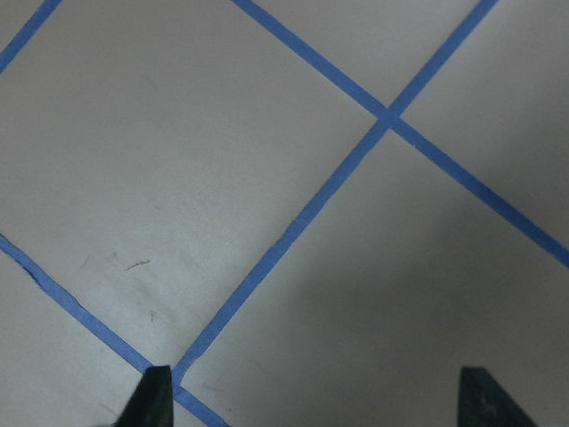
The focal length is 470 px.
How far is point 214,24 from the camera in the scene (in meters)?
0.331

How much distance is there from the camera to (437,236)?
1.064 ft

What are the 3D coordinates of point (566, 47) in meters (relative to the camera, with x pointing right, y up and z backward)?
(0.194, 0.115, -0.325)

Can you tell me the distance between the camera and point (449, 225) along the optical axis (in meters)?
0.324

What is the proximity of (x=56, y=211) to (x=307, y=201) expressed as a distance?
17.9 cm

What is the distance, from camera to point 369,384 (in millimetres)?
323

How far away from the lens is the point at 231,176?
0.329 metres

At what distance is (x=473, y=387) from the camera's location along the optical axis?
136mm

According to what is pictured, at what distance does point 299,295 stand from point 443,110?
16.2cm

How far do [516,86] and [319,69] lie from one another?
0.136m

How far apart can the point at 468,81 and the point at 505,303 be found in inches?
6.07

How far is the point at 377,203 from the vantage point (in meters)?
0.326

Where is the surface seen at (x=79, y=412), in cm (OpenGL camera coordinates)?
(-14.4, -14.0, -32.9)

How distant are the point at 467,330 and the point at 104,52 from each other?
0.319 m

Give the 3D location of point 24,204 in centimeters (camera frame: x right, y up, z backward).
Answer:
(-18.5, 0.7, -33.2)

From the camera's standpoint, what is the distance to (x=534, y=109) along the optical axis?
325 mm

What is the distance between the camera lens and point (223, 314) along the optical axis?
32.7 centimetres

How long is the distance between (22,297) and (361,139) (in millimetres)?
264
